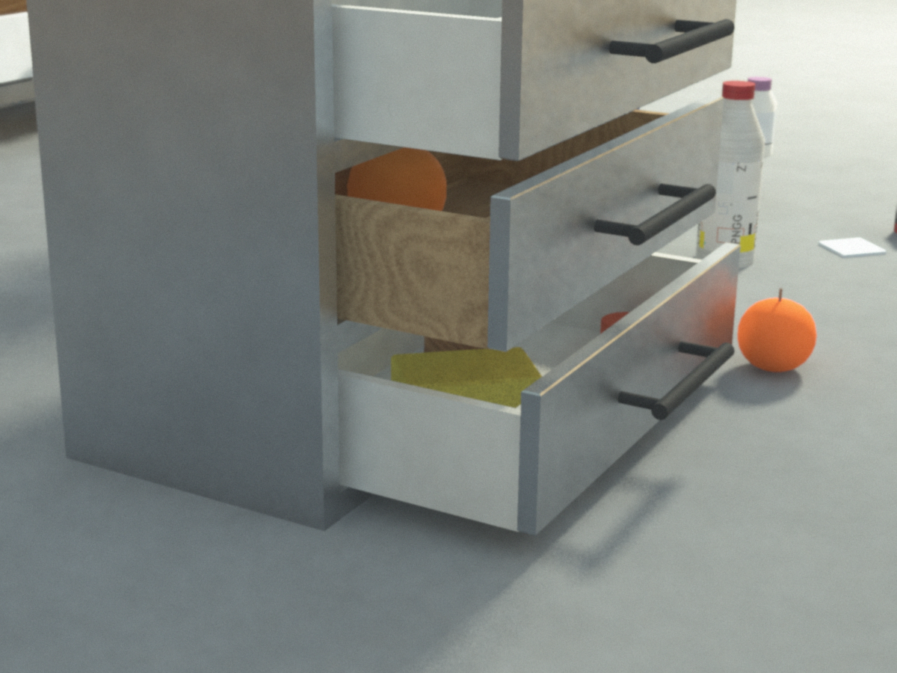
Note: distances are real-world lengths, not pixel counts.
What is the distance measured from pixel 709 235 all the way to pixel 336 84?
0.650 metres

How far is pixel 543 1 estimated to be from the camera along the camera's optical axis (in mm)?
755

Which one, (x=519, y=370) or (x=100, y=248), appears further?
(x=519, y=370)

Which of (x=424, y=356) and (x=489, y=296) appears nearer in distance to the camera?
(x=489, y=296)

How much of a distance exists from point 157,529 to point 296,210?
215 mm

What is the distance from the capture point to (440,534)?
870mm

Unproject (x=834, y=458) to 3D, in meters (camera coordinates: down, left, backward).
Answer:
(0.082, -0.260, -0.978)

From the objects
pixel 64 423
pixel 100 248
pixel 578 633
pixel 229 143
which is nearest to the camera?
pixel 578 633

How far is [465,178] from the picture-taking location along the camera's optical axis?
45.96 inches

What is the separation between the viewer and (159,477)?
0.928 m

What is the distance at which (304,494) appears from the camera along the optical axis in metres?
0.871

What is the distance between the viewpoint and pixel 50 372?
1111mm

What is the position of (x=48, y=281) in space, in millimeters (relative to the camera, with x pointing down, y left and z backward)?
(-50, 362, -1320)

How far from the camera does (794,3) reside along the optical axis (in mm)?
3271

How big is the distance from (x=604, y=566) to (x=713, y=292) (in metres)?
0.282

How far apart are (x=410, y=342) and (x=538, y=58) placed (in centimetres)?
37.2

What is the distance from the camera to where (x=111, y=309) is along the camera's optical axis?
0.905 meters

